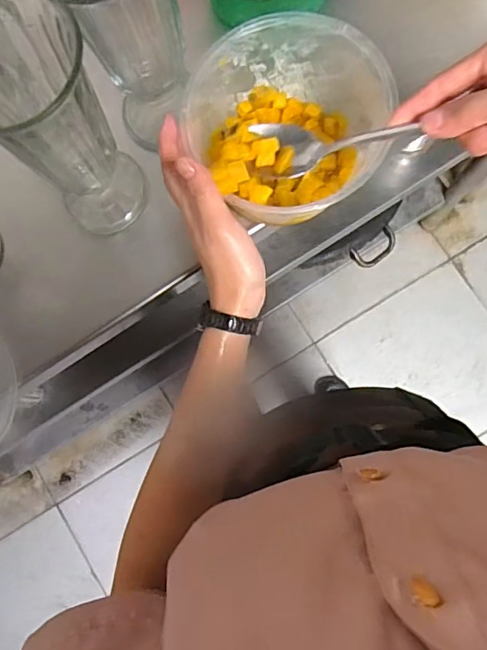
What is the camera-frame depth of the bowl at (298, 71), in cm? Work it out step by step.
Edge pixels: (181, 107), (396, 107)
Actual span across the view ≈ 16.2 cm
Apparent span = 396 - 181 = 215 px
Focal length ≈ 500 px
Distance from the camera = focal length * actual span / apparent span = 500 * 16.2 / 215 = 37.7 cm
